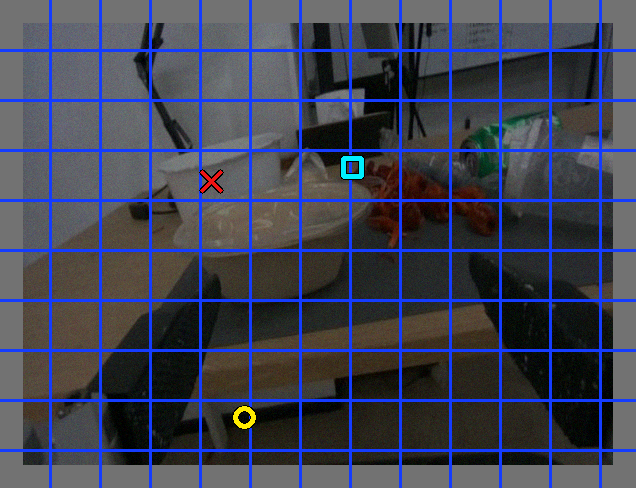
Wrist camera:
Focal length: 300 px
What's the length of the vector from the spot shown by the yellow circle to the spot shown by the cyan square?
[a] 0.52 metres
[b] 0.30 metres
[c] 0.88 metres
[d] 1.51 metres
c
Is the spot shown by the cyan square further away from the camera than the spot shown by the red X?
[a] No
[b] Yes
b
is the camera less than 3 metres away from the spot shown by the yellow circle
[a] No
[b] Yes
b
